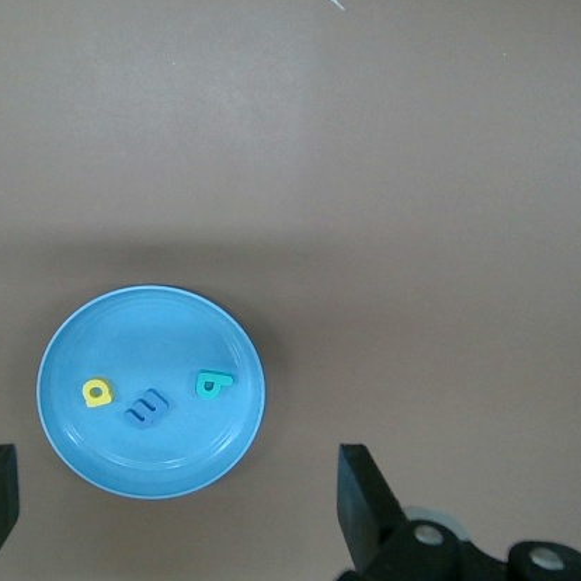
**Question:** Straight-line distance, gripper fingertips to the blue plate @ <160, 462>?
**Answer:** 36.7 cm.

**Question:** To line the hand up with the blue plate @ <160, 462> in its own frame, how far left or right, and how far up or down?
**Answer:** 3.9 cm to the left, then 16.4 cm down.

